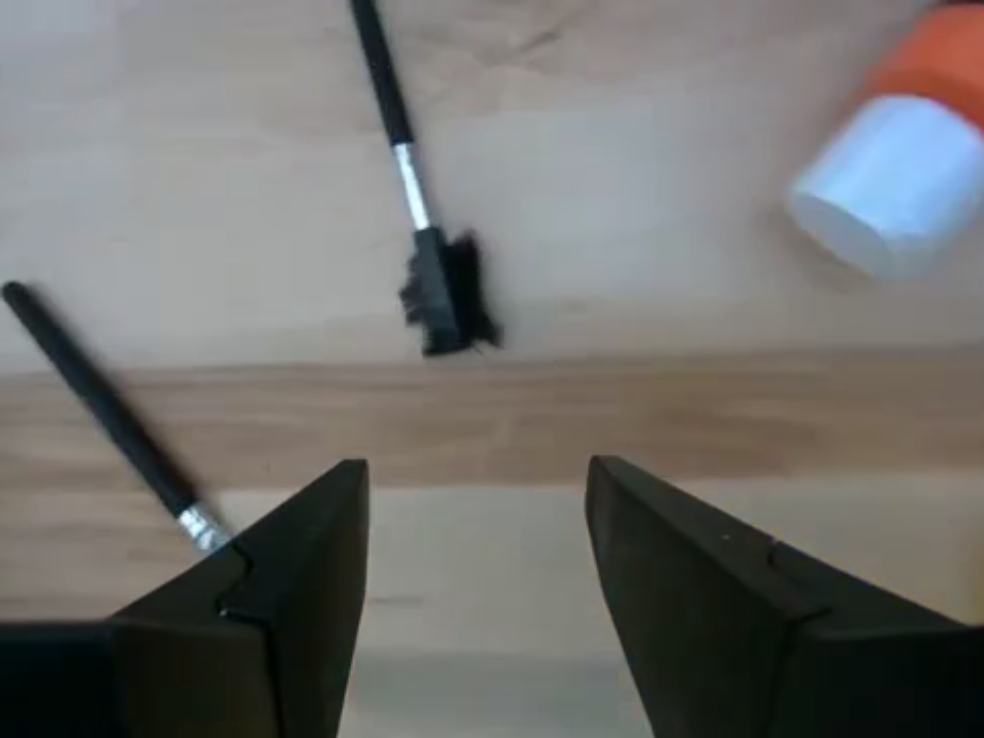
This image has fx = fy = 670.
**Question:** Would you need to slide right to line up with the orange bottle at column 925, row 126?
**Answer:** yes

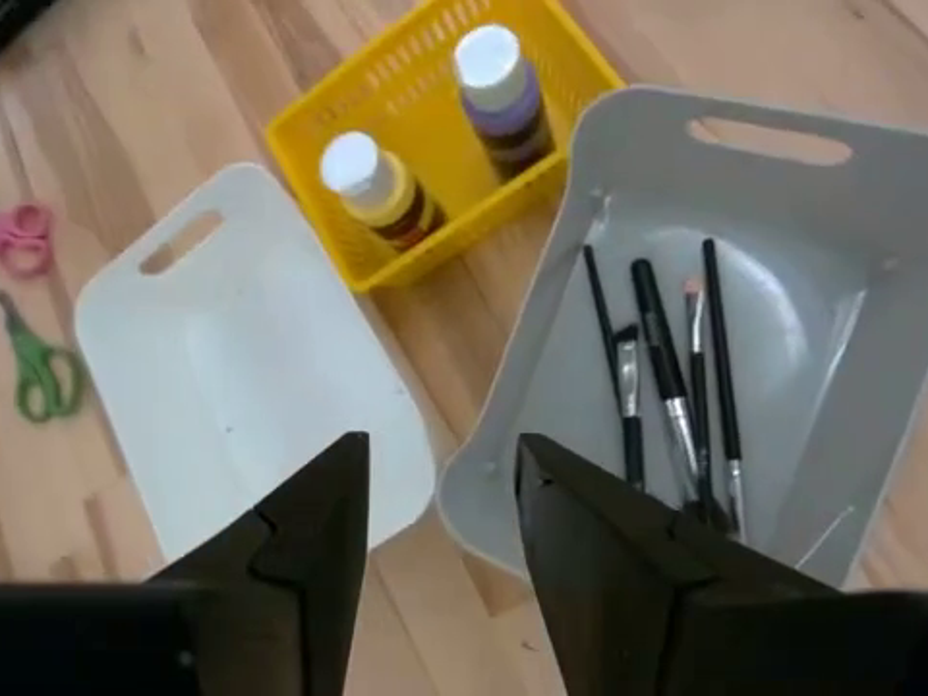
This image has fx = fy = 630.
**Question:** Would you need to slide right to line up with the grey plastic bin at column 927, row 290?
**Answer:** yes

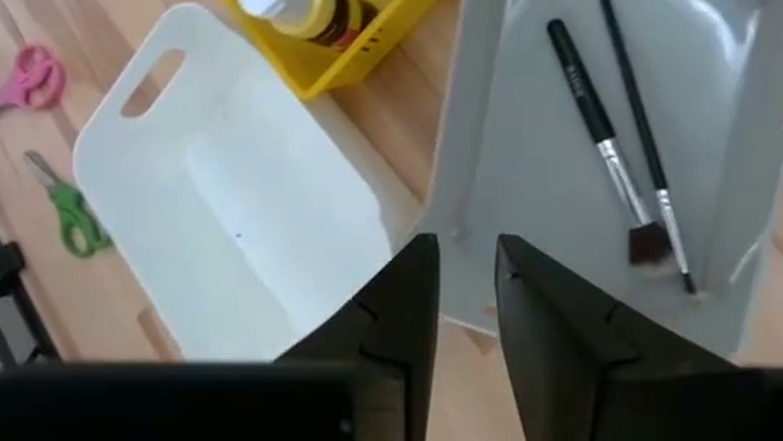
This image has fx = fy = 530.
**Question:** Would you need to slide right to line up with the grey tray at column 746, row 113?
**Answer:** yes

